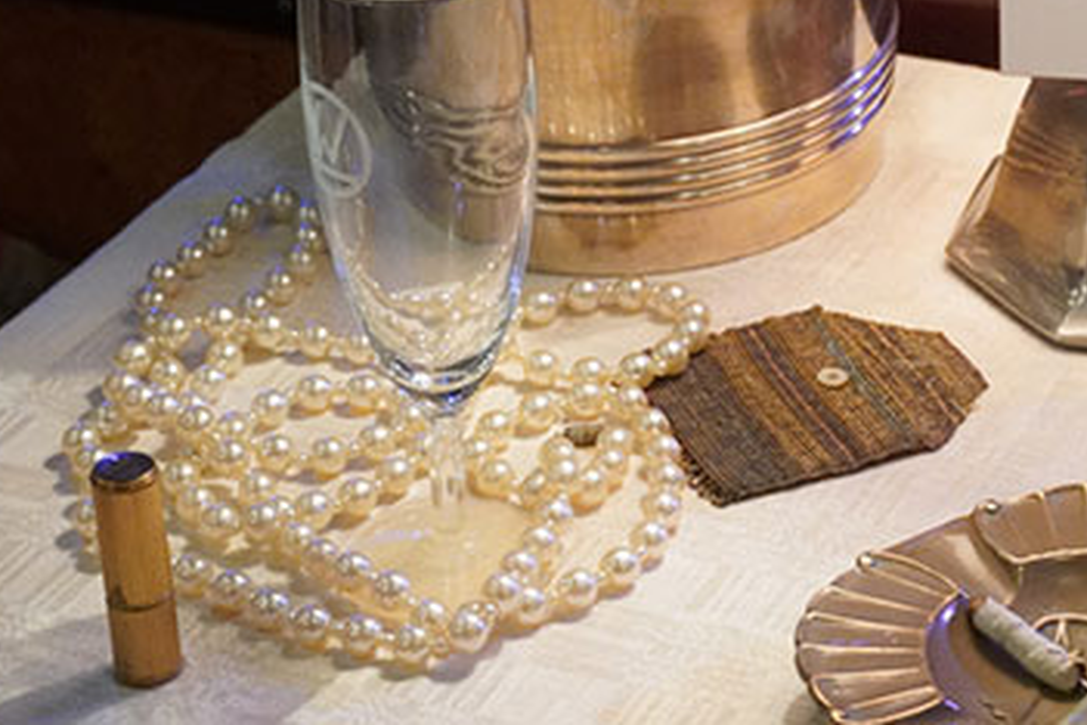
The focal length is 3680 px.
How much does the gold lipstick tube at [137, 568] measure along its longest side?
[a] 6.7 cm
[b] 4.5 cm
[a]
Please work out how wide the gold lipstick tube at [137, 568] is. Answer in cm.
1.8 cm.
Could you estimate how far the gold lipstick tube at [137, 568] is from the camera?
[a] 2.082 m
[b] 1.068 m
[b]
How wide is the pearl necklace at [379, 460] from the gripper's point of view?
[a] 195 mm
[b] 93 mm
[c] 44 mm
[a]
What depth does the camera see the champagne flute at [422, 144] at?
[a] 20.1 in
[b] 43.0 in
[b]
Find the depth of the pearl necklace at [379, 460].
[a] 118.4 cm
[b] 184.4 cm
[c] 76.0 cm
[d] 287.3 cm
[a]
